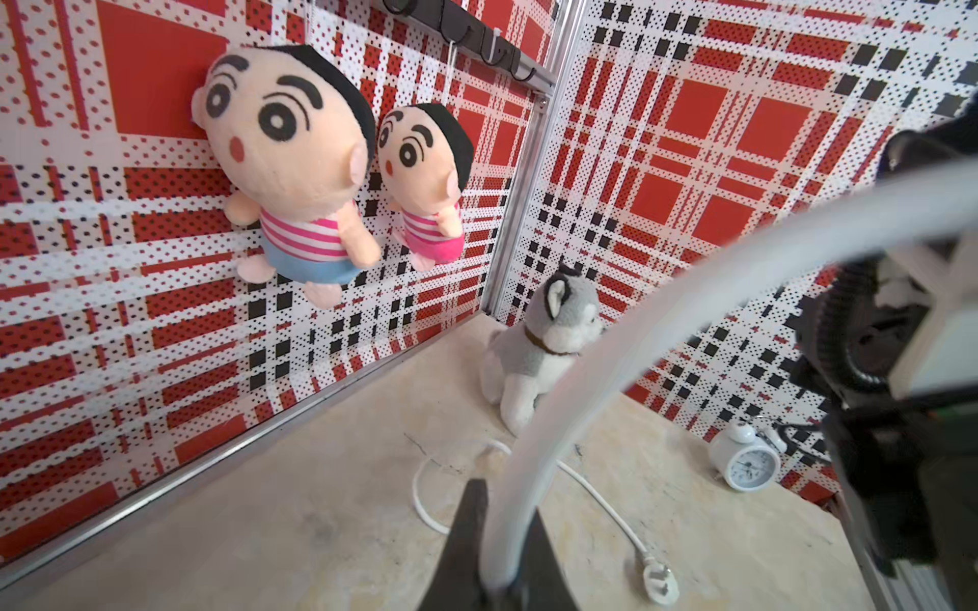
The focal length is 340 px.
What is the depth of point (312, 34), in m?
0.301
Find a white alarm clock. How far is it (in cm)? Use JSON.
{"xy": [743, 460], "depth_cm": 52.1}
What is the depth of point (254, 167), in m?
0.227
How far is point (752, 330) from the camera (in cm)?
61.0
